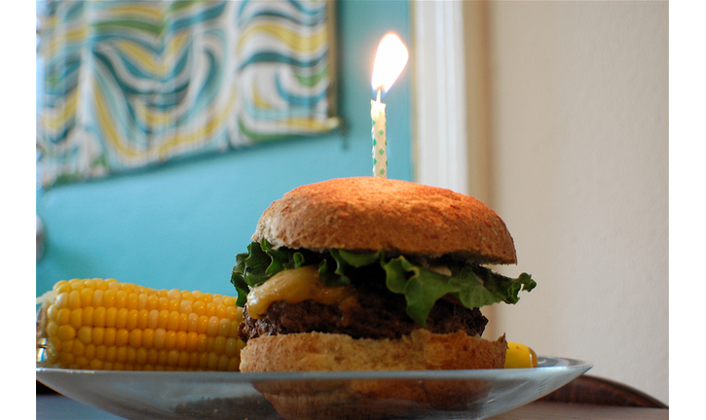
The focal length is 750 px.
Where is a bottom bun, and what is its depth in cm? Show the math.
Pixel: (371, 352)
Edges: (241, 354), (505, 350)
Apparent size = √((505 - 241)² + (354 - 350)²) = 264 px
Actual size ≈ 10.1 cm
Depth = focal length × actual size / apparent size = 750 × 10.1 / 264 = 28.7 cm
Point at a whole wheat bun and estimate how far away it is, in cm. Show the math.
Pixel: (387, 220)
Edges: (264, 212), (509, 233)
Apparent size = √((509 - 264)² + (233 - 212)²) = 246 px
Actual size ≈ 9.5 cm
Depth = focal length × actual size / apparent size = 750 × 9.5 / 246 = 29.0 cm
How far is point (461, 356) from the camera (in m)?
0.291
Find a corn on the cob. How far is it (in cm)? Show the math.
Pixel: (136, 329)
Edges: (37, 323), (236, 334)
Apparent size = √((236 - 37)² + (334 - 323)²) = 199 px
Actual size ≈ 9.7 cm
Depth = focal length × actual size / apparent size = 750 × 9.7 / 199 = 36.6 cm
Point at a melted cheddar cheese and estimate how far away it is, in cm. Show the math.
Pixel: (295, 291)
Edges: (247, 295), (350, 288)
Apparent size = √((350 - 247)² + (295 - 288)²) = 103 px
Actual size ≈ 4.0 cm
Depth = focal length × actual size / apparent size = 750 × 4.0 / 103 = 29.1 cm
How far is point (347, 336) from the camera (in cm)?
28.2
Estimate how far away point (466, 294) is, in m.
0.291
